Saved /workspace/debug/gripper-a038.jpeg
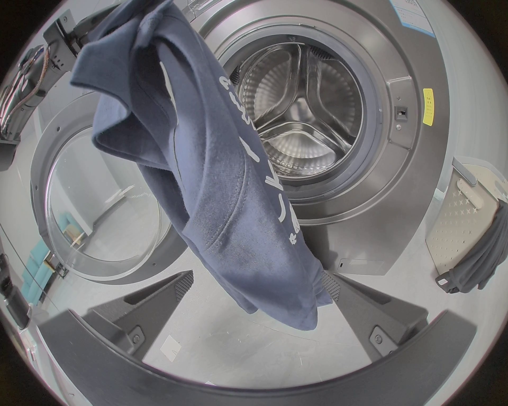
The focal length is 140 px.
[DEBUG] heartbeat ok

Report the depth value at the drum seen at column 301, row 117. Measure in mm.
around 421 millimetres
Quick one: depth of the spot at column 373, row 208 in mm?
around 212 millimetres
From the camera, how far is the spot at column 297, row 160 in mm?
around 505 millimetres
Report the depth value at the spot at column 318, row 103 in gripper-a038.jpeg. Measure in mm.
around 360 millimetres
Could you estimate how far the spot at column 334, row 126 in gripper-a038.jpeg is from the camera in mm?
around 390 millimetres
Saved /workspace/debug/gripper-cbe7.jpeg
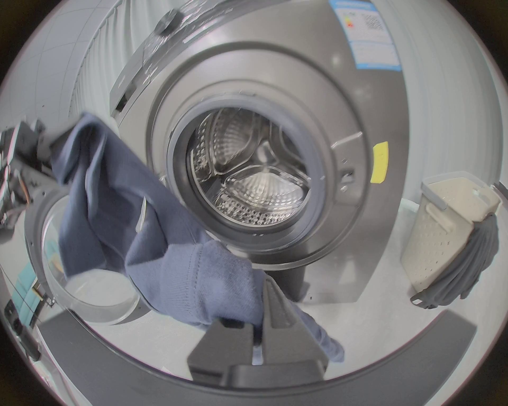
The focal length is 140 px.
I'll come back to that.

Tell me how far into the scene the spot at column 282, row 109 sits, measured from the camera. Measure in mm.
around 157 millimetres
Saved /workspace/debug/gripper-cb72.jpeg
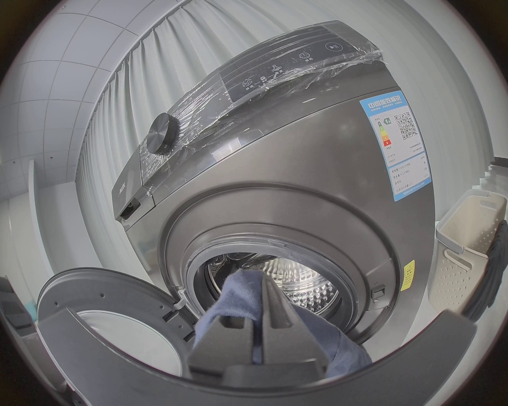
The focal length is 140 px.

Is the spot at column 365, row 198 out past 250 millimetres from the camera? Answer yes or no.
no
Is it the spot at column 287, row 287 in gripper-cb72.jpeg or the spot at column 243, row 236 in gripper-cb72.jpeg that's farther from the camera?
the spot at column 287, row 287 in gripper-cb72.jpeg
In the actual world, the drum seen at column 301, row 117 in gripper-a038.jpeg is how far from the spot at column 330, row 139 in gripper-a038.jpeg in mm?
around 130 millimetres
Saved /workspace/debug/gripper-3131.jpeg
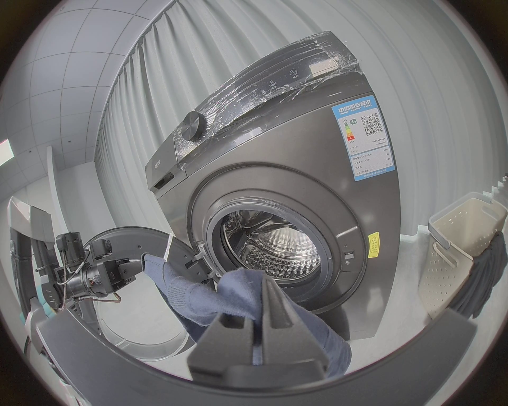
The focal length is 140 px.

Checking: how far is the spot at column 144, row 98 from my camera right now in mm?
around 862 millimetres
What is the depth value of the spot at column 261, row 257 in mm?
around 567 millimetres
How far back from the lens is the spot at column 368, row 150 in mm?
around 150 millimetres
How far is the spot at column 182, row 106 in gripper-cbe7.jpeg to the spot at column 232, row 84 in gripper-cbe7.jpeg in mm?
around 103 millimetres
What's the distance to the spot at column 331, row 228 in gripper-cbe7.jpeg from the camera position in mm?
around 225 millimetres
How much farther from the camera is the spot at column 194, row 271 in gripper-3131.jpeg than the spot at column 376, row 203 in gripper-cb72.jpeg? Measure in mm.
249 millimetres
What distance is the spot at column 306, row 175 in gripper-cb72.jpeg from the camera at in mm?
around 132 millimetres
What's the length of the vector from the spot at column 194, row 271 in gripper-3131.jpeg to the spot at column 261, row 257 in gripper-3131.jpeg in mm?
around 293 millimetres
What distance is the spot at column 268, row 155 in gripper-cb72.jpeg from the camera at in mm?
around 136 millimetres
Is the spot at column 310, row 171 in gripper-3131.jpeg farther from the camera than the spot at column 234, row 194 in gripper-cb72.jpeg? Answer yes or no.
yes
